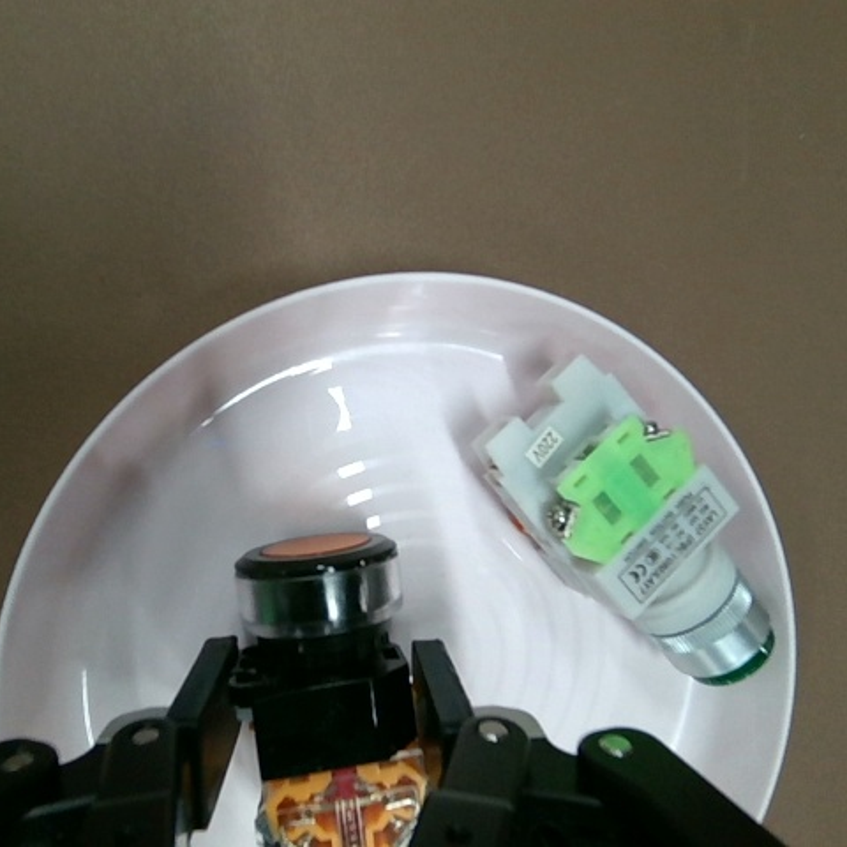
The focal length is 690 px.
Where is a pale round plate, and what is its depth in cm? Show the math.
Position in the image: (325, 413)
Edge pixels: (49, 498), (784, 560)
Span in pixels = √((784 - 49)² + (560 - 498)²) = 738 px
Actual span ≈ 16.8 cm
Distance from the camera = focal length · actual span / span in pixels = 690 · 16.8 / 738 = 15.7 cm
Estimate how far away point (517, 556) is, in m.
0.17
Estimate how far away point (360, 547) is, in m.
0.14
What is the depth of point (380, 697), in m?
0.14
